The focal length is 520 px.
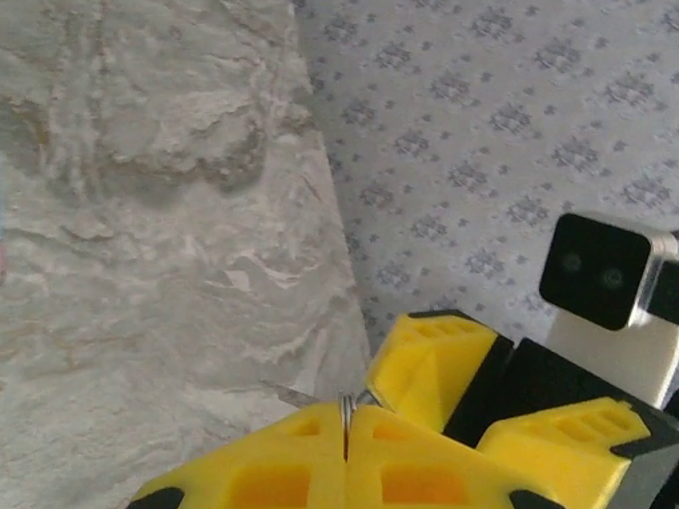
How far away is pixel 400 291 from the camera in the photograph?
0.750 m

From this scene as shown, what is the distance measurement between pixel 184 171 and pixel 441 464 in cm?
42.7

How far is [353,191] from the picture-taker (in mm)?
749

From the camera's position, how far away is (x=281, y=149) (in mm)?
595

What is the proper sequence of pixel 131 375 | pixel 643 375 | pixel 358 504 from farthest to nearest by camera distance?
pixel 131 375, pixel 643 375, pixel 358 504

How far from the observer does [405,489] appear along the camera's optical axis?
72 mm

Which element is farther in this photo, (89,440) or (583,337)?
(89,440)

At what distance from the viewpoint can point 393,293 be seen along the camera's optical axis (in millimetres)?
755

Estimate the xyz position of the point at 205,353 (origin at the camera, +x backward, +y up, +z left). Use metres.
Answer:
(-0.453, -0.085, 0.116)

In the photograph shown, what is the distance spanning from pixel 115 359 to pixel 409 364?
0.877 ft

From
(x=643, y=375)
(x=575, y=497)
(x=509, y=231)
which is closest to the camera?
(x=575, y=497)

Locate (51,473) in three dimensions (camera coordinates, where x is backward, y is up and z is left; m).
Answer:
(-0.325, -0.136, 0.179)

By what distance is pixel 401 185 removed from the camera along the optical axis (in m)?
0.715

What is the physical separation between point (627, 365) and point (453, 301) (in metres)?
0.510

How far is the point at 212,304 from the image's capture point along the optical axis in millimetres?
467

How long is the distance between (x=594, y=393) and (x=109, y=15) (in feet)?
1.393

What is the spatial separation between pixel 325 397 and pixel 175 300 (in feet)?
0.815

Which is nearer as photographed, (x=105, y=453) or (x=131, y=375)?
(x=105, y=453)

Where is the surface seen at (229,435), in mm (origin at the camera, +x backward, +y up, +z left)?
(-466, -160, 97)

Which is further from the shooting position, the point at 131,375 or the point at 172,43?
the point at 172,43

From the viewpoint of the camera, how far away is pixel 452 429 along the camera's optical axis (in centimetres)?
21.6

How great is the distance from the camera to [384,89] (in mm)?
696

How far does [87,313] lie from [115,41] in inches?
8.50
